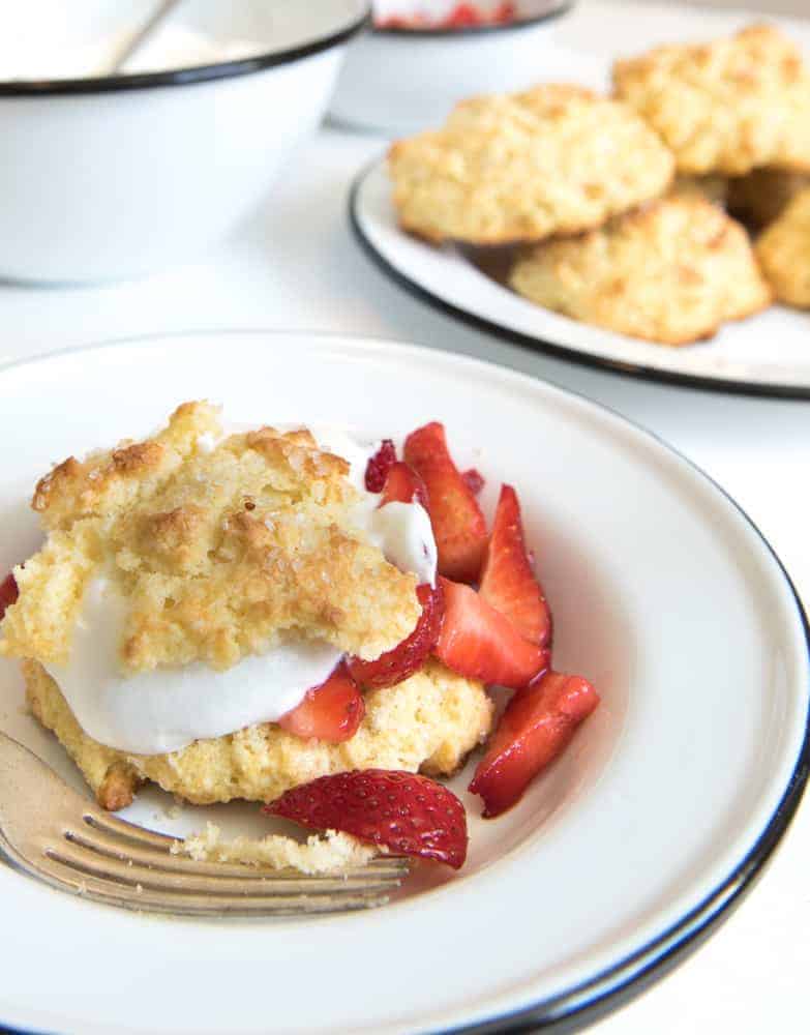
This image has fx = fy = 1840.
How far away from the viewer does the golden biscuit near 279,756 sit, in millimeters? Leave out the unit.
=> 306
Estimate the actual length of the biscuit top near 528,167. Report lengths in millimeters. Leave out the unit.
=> 72
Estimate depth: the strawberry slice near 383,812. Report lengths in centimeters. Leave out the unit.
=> 29.6
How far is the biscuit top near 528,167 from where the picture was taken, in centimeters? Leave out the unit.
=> 48.2
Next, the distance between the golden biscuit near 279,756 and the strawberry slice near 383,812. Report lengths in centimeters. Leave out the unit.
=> 2.1
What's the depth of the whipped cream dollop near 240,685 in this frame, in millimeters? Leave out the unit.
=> 299
